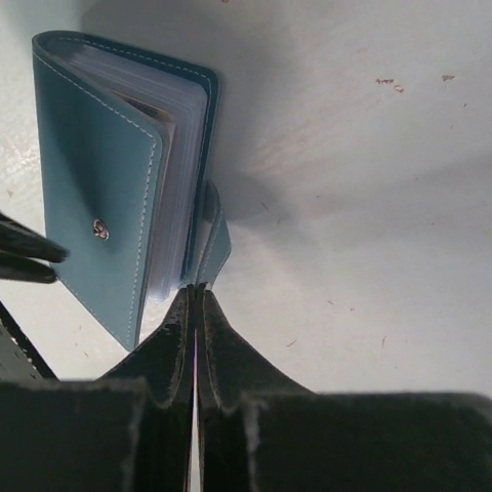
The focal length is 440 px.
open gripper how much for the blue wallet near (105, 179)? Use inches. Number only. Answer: 2.6
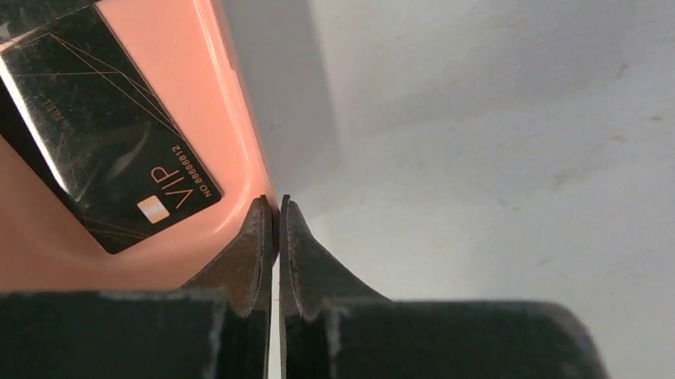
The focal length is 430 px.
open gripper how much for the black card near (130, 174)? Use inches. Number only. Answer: 1.9
